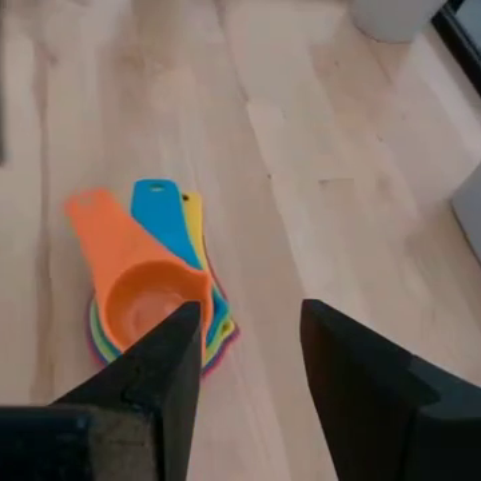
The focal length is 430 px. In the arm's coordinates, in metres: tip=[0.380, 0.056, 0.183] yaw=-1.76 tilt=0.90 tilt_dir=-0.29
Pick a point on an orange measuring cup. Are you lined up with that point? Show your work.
Orange measuring cup: pixel (147, 282)
Spot straight below the gripper: (185, 426)
Offset right in the picture ≈ -0.030 m
Offset up in the picture ≈ 0.070 m
Picture right, in the arm's axes = (cos(yaw), sin(yaw)) = (cos(-1.76), sin(-1.76)) = (-0.188, -0.982)
Picture up, in the arm's axes = (-sin(yaw), cos(yaw)) = (0.982, -0.188)
Move = offset right × picture right + offset up × picture up = -0.030 × (-0.188, -0.982) + 0.070 × (0.982, -0.188) = (0.074, 0.016) m
New position = tip + move = (0.380, 0.056) + (0.074, 0.016) = (0.454, 0.072) m
Length of the move = √(0.074² + 0.016²) = 0.076 m
Lined up (within 0.02 m)? 0.076 ≥ 0.02, so no
